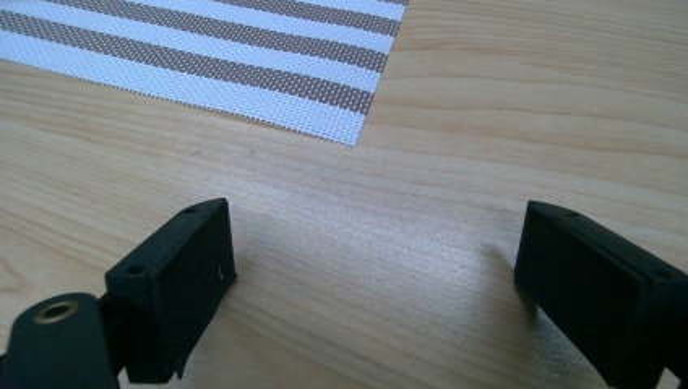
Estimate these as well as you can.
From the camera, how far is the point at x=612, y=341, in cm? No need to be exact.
6 centimeters
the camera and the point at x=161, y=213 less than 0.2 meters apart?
yes
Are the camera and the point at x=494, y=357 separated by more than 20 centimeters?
no
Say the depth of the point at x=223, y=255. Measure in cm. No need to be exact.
8 centimeters
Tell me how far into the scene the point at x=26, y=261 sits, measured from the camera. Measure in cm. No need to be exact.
10 centimeters
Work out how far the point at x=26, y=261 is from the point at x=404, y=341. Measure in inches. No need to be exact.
4 inches
